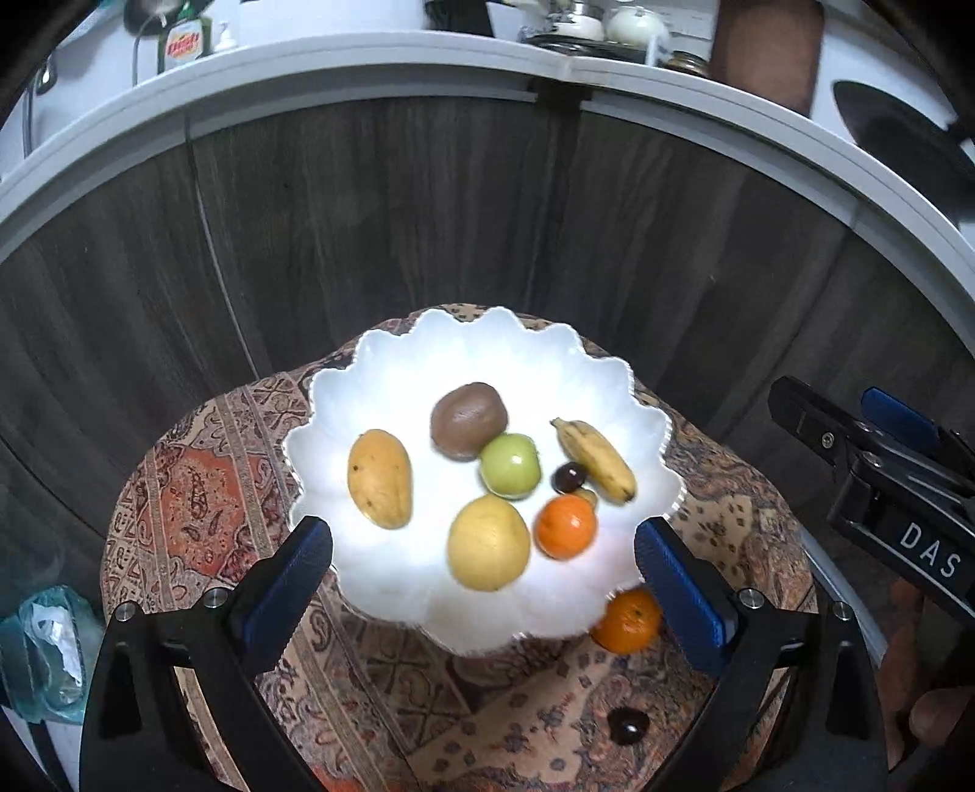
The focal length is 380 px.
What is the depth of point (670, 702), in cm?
18.5
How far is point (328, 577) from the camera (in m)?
0.239
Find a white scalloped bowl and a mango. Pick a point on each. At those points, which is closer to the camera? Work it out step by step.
White scalloped bowl: at (390, 371), depth ≈ 32.0 cm
Mango: at (379, 479), depth ≈ 25.1 cm
Compare the depths: 25.1 < 32.0
Closer: mango
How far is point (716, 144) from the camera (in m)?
0.248
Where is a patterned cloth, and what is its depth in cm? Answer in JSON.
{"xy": [183, 488], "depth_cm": 25.8}
